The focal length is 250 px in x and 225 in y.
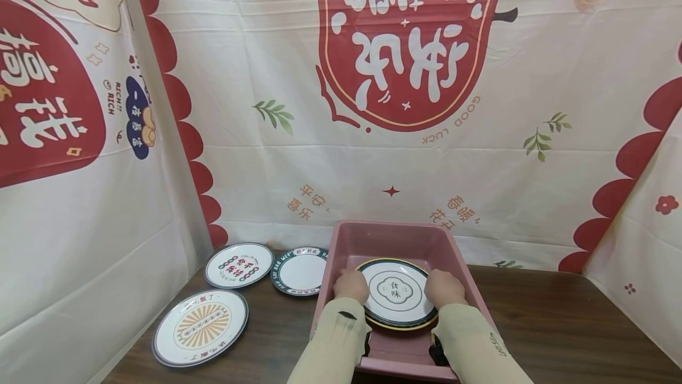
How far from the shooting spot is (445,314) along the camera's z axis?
393 millimetres

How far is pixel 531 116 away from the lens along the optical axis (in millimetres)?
510

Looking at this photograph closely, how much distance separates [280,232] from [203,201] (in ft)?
0.752

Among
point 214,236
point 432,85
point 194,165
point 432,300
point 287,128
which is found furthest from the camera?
point 214,236

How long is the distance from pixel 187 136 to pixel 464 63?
0.612 metres

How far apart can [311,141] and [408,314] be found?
0.457 m

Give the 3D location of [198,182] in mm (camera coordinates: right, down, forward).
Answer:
(-346, -26, 661)

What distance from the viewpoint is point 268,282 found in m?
0.637

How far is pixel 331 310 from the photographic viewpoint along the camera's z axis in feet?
1.278

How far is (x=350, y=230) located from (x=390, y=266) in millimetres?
149

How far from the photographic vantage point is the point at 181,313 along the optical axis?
0.550 meters

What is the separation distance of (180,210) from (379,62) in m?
0.572

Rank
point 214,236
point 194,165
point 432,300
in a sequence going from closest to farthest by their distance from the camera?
point 432,300 → point 194,165 → point 214,236

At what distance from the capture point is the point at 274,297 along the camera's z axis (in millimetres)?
607

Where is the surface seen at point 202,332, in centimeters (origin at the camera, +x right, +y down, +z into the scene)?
(-26.2, 31.7, 51.7)

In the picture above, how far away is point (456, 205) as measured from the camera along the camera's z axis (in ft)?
2.067

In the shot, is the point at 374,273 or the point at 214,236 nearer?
the point at 374,273

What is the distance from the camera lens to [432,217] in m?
0.664

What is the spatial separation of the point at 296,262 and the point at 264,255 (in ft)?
0.957

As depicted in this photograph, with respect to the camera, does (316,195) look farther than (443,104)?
Yes

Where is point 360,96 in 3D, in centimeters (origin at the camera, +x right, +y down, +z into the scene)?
(6.1, -21.8, 52.1)

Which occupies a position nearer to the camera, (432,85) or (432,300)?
(432,300)

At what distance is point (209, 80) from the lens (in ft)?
1.738
